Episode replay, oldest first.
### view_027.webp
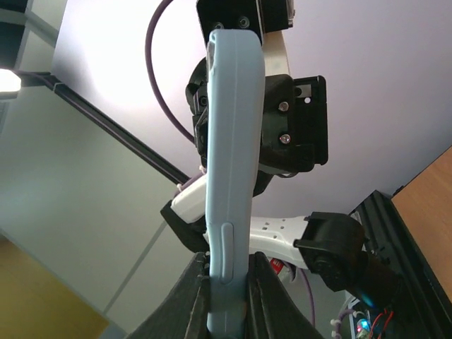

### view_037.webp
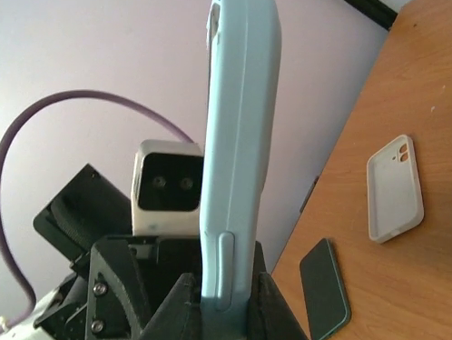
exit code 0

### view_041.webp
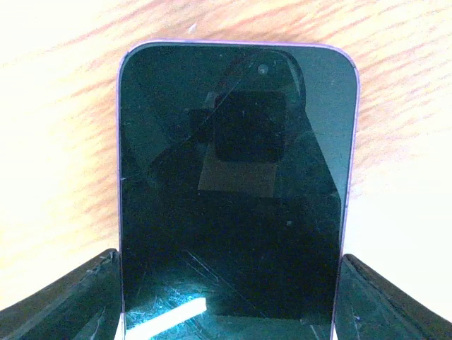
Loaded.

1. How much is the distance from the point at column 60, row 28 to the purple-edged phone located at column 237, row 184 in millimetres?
86
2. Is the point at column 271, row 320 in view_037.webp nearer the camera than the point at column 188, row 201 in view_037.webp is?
yes
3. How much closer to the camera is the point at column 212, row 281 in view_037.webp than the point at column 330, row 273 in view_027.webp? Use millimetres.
288
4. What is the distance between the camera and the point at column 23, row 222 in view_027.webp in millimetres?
1270
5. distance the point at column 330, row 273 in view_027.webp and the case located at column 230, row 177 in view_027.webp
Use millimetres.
352
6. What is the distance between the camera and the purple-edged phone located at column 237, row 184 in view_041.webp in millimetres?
86
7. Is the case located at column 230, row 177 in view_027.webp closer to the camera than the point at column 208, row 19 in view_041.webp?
yes
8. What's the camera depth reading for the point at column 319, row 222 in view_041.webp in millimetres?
86
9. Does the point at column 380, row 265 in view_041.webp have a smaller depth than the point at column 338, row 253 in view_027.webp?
yes
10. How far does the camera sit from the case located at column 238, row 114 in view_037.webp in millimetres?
66
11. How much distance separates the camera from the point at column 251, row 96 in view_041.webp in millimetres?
82
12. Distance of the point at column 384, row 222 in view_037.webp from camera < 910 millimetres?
yes
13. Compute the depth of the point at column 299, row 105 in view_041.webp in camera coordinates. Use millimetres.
82
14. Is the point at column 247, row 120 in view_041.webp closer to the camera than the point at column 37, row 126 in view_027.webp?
yes
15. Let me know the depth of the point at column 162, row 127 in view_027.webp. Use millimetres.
769
